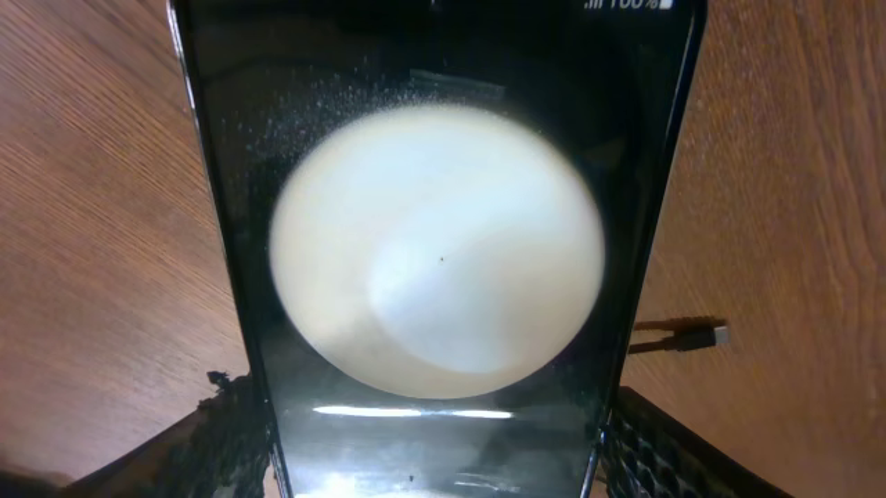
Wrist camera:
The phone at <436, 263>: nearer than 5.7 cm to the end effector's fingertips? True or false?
True

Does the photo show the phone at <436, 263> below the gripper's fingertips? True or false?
False

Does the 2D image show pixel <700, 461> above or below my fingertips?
Below

